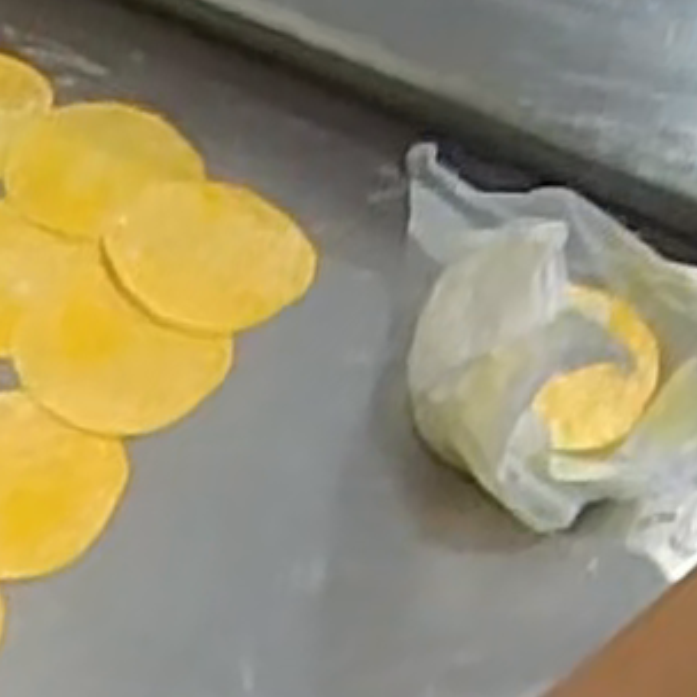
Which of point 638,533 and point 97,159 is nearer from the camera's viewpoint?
point 638,533

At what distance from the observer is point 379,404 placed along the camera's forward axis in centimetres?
71.7

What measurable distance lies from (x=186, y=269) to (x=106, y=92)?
116mm

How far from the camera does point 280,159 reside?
2.619 feet

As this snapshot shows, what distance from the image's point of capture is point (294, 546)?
2.201ft

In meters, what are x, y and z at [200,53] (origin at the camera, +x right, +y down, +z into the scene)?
(-0.069, -0.137, 0.834)

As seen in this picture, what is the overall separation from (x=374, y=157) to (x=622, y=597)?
0.748 ft

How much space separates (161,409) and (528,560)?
149mm

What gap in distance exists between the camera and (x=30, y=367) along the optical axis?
70.2cm

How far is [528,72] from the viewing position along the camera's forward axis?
0.830 meters

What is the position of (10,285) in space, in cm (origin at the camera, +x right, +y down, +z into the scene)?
(-13.9, -2.6, 73.1)

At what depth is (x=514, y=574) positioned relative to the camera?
68.0 cm

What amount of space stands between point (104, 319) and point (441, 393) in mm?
145

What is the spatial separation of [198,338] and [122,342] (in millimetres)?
30

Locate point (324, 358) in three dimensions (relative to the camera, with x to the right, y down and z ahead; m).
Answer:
(-0.010, 0.004, 0.725)

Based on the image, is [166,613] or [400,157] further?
[400,157]

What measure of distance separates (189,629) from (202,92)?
28.0 centimetres

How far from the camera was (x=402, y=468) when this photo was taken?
700mm

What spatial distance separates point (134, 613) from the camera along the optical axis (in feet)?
2.114

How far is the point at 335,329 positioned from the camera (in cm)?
73.2
